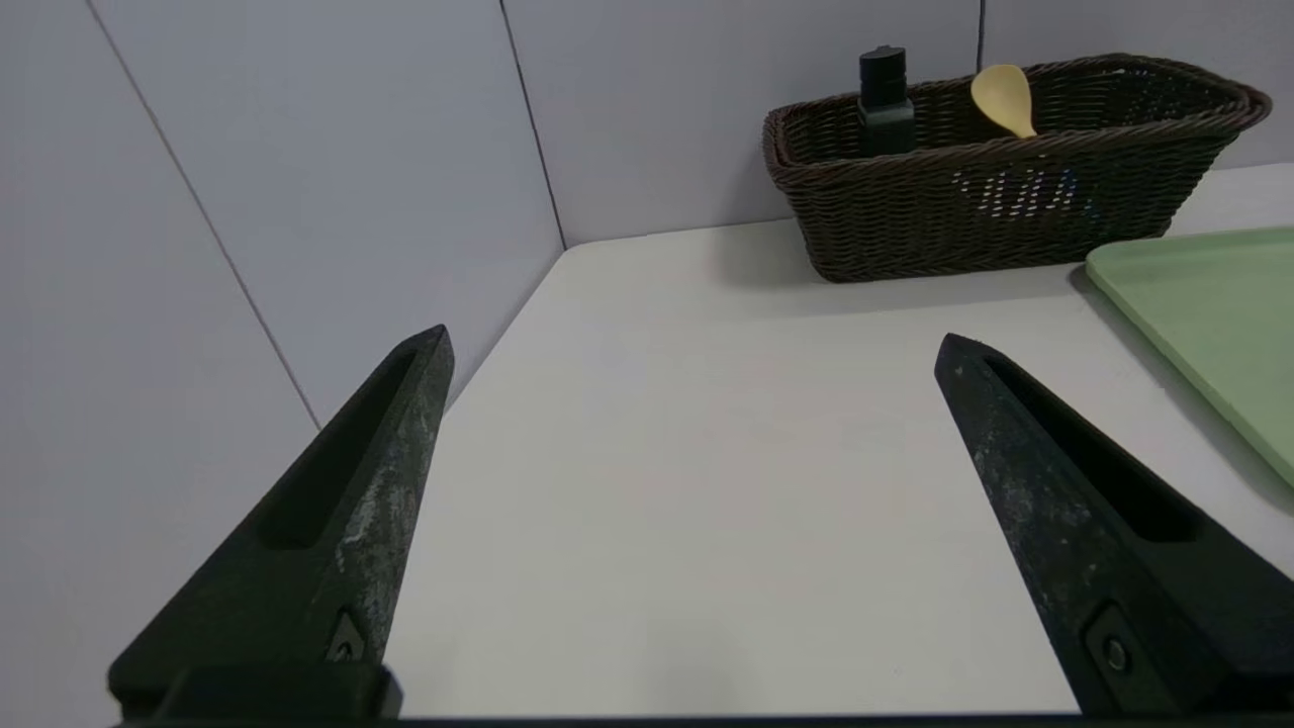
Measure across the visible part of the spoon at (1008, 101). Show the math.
Actual size: about 4.3 cm
Edges: (977, 106), (1030, 98)
Apparent size = sqrt((1030 - 977)^2 + (106 - 98)^2) = 54 px
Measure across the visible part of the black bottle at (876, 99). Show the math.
Actual size: about 3.4 cm
Edges: (859, 101), (908, 98)
Apparent size = sqrt((908 - 859)^2 + (101 - 98)^2) = 49 px
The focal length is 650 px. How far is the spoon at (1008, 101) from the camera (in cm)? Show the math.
Distance from the camera = focal length * actual size / apparent size = 650 * 4.3 / 54 = 51.8 cm
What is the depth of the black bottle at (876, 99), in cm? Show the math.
Distance from the camera = focal length * actual size / apparent size = 650 * 3.4 / 49 = 45.1 cm
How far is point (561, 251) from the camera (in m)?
0.69
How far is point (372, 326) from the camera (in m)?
0.38
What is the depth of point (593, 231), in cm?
68.9
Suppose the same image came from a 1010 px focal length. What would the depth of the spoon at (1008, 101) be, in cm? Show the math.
Distance from the camera = focal length * actual size / apparent size = 1010 * 4.3 / 54 = 80.4 cm
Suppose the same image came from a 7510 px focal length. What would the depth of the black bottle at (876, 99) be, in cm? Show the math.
Distance from the camera = focal length * actual size / apparent size = 7510 * 3.4 / 49 = 521.1 cm
